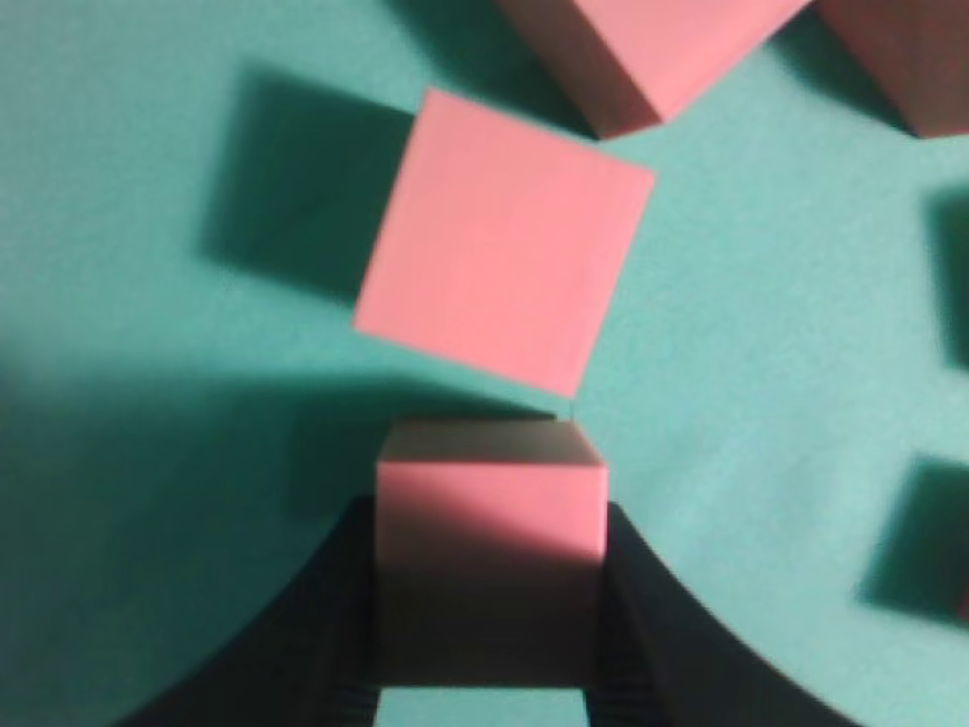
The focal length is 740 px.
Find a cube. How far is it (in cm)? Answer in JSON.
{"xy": [509, 223], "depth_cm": 9.1}
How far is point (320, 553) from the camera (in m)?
0.097
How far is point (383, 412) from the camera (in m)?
0.123
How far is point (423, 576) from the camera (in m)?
0.098
